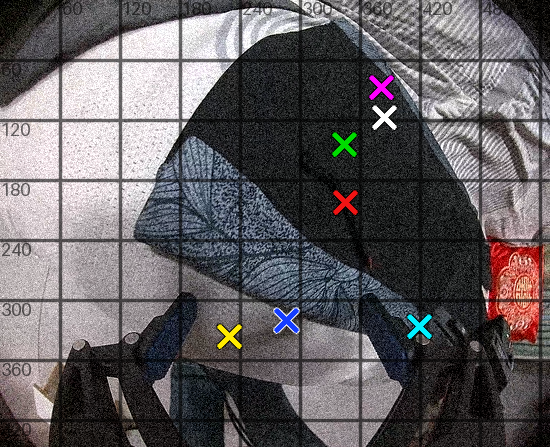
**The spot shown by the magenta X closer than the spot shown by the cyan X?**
No

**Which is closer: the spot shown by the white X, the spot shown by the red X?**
The spot shown by the red X

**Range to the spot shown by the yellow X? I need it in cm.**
Around 13 cm

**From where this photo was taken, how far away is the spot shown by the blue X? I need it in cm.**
Around 14 cm

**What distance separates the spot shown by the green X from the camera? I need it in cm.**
Around 13 cm

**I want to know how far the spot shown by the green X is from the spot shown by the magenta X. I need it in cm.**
Around 15 cm

